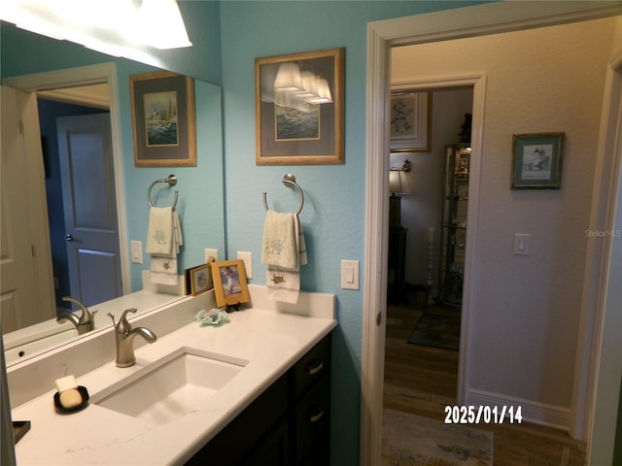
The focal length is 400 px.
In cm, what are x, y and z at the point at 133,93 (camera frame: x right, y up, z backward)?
(-65, 51, -144)

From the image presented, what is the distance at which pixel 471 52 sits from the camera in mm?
2264

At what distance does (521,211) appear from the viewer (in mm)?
2273

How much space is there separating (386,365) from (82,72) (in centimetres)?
274

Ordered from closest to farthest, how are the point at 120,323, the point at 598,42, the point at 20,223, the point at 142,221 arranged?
1. the point at 20,223
2. the point at 120,323
3. the point at 142,221
4. the point at 598,42

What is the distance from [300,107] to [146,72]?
0.59 meters

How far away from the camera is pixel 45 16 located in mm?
1087

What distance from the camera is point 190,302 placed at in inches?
65.7

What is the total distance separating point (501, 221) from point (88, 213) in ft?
6.94

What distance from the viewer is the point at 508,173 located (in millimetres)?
2279

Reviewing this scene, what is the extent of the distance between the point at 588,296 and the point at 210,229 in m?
1.97

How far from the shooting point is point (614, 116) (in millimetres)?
1926

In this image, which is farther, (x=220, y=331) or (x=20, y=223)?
(x=220, y=331)

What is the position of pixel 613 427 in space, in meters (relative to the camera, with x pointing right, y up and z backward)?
(0.93, -0.60, -1.21)

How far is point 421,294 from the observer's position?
4.45 meters

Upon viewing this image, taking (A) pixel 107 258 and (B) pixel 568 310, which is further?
(B) pixel 568 310

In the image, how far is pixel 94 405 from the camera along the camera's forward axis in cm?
106

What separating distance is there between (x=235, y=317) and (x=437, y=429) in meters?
1.47

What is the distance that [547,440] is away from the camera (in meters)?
2.24

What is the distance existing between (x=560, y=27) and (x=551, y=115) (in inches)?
17.7

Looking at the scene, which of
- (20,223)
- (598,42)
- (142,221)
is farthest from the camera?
(598,42)

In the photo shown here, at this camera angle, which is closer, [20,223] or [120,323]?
[20,223]

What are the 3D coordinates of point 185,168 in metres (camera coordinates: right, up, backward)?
(-0.54, 0.28, -1.69)
